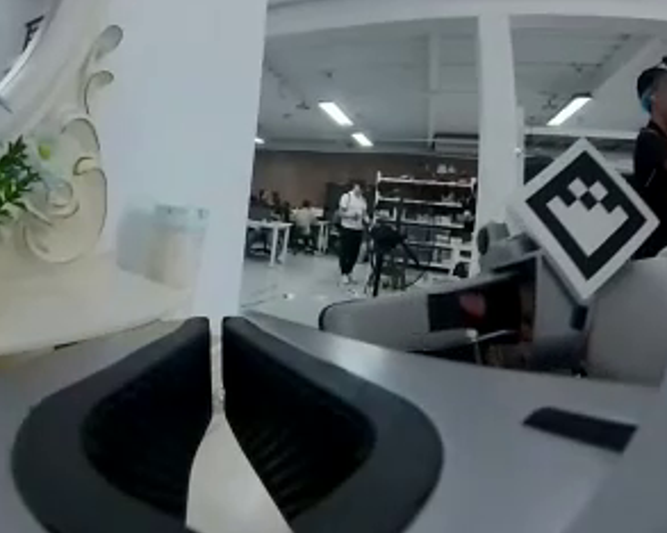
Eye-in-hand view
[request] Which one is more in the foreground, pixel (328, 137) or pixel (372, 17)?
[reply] pixel (372, 17)
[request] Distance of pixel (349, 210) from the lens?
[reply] 4.83 m
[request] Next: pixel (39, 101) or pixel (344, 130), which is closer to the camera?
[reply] pixel (39, 101)
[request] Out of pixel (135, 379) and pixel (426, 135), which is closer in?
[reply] pixel (135, 379)
